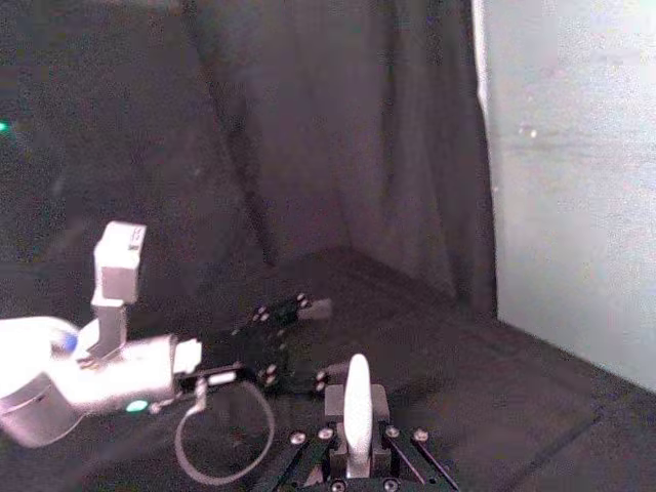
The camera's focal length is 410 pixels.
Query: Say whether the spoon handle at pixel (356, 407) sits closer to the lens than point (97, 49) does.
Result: Yes.
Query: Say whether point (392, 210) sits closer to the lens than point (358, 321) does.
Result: No.
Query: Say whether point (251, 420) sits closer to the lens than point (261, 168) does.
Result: Yes.
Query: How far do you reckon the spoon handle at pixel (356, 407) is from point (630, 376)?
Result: approx 82.2 centimeters
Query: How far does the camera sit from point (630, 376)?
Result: 72.7 centimeters from the camera.
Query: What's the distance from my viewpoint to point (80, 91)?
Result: Close to 64.0 centimeters.
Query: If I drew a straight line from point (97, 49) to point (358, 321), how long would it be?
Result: roughly 58.9 centimeters
